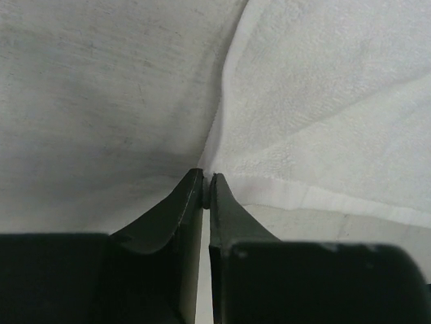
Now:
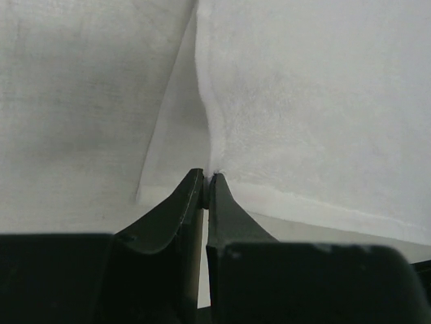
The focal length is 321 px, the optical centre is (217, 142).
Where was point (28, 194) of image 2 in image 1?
[22, 187]
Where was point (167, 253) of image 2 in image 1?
on the gripper
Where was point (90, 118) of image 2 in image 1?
[133, 81]
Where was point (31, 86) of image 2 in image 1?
[49, 14]
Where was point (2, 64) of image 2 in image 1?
out of view
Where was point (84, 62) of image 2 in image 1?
out of view
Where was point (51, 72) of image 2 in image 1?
out of view
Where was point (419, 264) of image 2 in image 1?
out of view
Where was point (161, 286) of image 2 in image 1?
on the gripper
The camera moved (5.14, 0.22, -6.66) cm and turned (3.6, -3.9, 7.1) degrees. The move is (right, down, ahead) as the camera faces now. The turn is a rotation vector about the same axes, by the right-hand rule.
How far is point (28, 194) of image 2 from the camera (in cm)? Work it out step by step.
Same point in image 1: (22, 187)
Lens distortion: small
Corrected for the turn = (22, 187) rotated by (-3.6, 3.9, -7.1) degrees = (56, 228)
Parallax in y = 228 - 194 = 34 px
Pixels from centre = 228 - 142 = 86 px
Depth = (focal length × move down - pixels from centre × move ahead) / parallax = (321 × 0.22 - 86 × (-6.66)) / 34 = (70.62 - (-572.76)) / 34 = 643.38 / 34 = 18.9 cm
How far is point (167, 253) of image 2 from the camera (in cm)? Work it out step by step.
Same point in image 1: it moves with the camera, so can't triangulate
Estimated depth ≈ 5.4 cm
